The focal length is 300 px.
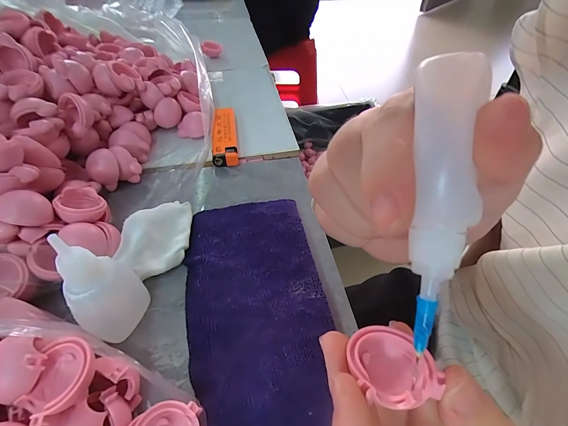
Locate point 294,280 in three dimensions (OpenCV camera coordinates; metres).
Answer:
(0.007, 0.044, 0.199)

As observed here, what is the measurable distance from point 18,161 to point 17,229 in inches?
1.72

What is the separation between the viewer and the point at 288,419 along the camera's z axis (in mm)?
148

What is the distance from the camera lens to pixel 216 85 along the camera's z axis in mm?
370

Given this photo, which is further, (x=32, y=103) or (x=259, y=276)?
(x=32, y=103)

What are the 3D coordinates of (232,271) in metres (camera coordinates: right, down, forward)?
(-0.034, 0.039, 0.202)

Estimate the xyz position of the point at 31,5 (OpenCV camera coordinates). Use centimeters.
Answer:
(-34.4, -28.2, 41.4)

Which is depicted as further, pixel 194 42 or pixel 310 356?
pixel 194 42

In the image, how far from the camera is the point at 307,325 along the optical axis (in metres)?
0.18

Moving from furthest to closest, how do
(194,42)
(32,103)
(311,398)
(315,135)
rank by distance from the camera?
(315,135) → (194,42) → (32,103) → (311,398)

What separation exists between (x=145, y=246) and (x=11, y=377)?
0.09m

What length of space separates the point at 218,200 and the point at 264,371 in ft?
0.46

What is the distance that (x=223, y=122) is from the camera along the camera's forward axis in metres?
0.30

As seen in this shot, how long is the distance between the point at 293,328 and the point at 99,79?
268 millimetres

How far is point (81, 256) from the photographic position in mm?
141

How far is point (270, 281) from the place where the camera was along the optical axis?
199mm

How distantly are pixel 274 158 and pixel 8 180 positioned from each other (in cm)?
19.5

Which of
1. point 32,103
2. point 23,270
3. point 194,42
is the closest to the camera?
point 23,270

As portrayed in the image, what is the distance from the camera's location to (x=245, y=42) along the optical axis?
68.0cm

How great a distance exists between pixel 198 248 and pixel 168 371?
0.08 meters

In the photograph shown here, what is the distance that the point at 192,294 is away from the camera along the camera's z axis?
0.634ft

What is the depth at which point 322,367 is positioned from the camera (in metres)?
0.16

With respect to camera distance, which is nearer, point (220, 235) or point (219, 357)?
point (219, 357)
